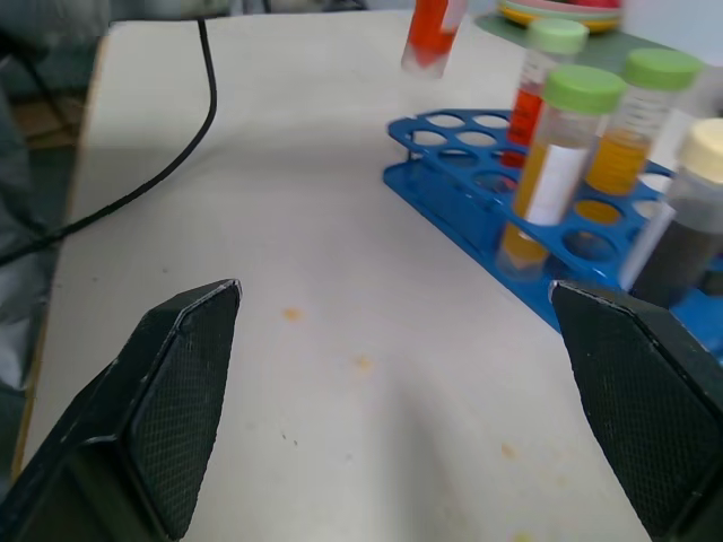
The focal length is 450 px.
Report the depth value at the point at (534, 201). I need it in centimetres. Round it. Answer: 23 cm
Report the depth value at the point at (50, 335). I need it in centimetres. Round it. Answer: 23 cm
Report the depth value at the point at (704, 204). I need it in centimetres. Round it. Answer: 16 cm
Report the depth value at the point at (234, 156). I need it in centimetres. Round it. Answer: 36 cm
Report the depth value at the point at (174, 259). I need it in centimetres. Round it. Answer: 27 cm
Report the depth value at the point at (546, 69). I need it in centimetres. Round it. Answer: 27 cm
